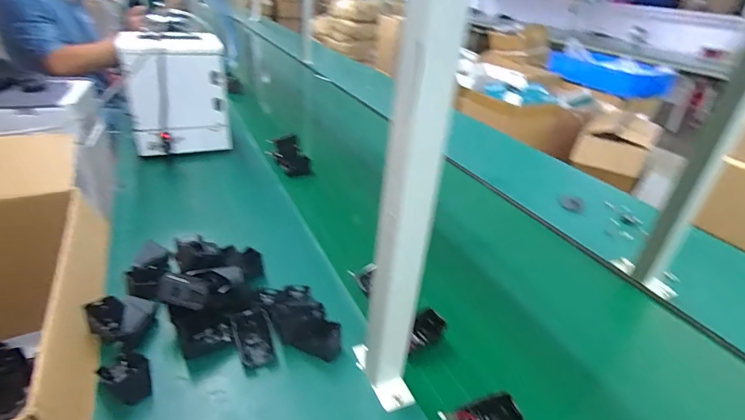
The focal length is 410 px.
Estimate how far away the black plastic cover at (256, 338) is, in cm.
55.7
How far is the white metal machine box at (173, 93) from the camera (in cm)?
98.8
